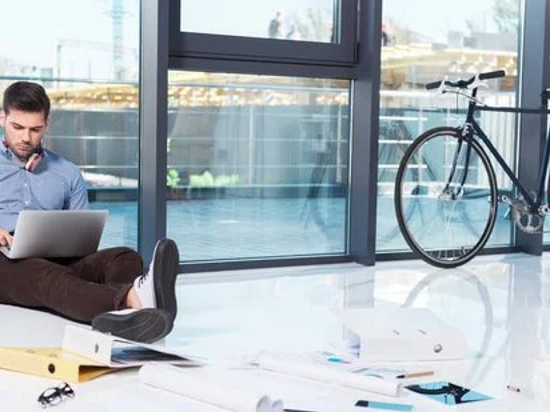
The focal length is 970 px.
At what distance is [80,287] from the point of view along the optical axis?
2.87 m

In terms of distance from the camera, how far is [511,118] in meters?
4.81

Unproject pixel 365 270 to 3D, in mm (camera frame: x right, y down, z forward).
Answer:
(389, 276, 4198)

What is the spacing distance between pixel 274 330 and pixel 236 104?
150 centimetres

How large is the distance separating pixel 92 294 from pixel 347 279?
1366mm

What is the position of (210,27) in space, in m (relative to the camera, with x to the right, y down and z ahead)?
(-0.27, -0.74, 4.03)

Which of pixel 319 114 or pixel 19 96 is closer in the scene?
pixel 19 96

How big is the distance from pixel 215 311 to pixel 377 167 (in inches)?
55.3

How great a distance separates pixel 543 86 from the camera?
4.75 meters

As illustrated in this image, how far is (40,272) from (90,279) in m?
0.18

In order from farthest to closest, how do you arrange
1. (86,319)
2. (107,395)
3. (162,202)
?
(162,202) > (86,319) > (107,395)

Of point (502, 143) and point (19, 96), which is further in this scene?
point (502, 143)

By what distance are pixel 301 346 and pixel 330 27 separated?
206 centimetres

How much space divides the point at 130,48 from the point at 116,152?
0.42 m

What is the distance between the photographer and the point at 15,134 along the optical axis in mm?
3227

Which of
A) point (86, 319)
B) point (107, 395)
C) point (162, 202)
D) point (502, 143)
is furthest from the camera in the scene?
point (502, 143)

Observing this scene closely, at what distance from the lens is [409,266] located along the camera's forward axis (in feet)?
14.2

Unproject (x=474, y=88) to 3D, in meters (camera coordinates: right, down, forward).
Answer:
(0.85, -0.50, 4.17)

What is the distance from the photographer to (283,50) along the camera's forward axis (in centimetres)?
418

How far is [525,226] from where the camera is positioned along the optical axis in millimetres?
4594

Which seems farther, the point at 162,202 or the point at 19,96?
the point at 162,202

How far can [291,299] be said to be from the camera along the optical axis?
3440 millimetres

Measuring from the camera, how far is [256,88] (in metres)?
4.17
